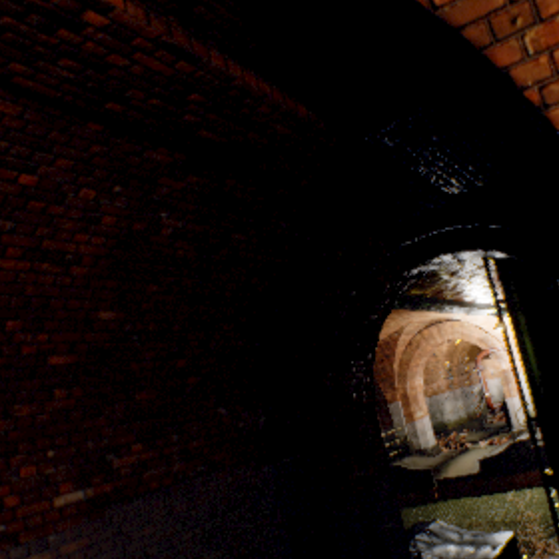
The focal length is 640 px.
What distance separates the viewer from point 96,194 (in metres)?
4.89

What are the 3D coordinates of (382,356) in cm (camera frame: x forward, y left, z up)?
(2315, -393, -293)

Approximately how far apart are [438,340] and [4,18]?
21.2m

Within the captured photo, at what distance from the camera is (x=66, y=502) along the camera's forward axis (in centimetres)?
520

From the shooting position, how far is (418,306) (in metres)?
13.9

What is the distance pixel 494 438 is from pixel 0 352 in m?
24.4

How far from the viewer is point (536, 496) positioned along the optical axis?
18.4 m

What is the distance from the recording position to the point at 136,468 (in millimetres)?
5854

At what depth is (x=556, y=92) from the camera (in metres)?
2.21

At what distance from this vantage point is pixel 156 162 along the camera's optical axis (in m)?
4.96

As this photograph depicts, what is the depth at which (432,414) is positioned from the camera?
91.7 ft

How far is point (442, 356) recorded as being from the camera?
27.5m

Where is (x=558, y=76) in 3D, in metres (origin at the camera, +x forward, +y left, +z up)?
(2.19, -0.99, 0.70)

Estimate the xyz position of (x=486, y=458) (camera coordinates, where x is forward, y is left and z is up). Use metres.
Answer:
(19.27, -6.64, -5.73)
